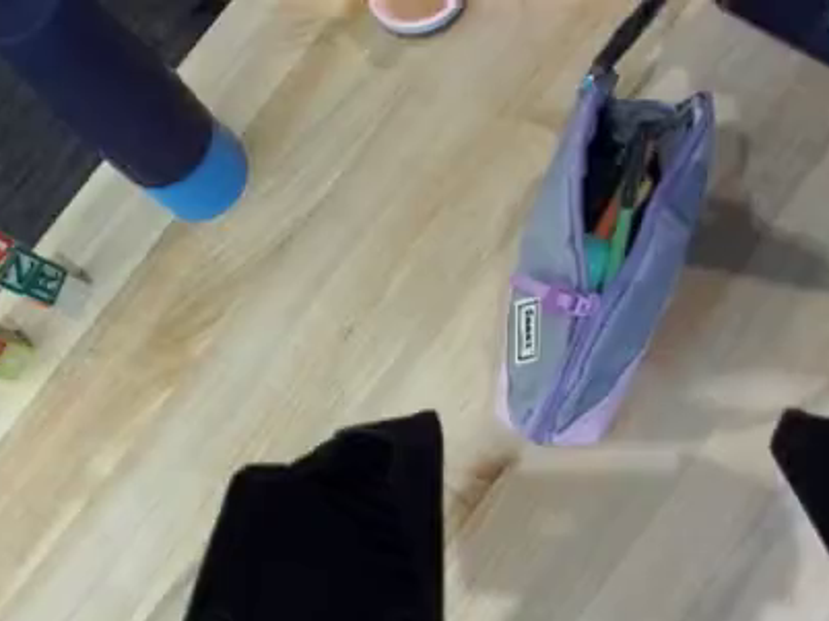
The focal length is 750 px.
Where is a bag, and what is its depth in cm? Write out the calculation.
Pixel: (588, 306)
Endpoints: (537, 197), (683, 257)
Apparent span = sqrt((683 - 537)^2 + (257 - 197)^2) = 158 px
True span: about 9.1 cm
Depth = focal length * true span / apparent span = 750 * 9.1 / 158 = 43.2 cm
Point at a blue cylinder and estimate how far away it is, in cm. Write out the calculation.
Pixel: (102, 79)
Endpoints: (77, 134), (152, 51)
Apparent span = sqrt((152 - 77)^2 + (134 - 51)^2) = 112 px
True span: about 6.8 cm
Depth = focal length * true span / apparent span = 750 * 6.8 / 112 = 45.5 cm
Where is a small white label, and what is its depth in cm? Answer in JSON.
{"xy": [528, 306], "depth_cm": 44.5}
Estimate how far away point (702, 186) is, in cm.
42.5
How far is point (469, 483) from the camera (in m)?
0.490
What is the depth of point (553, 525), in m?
0.475
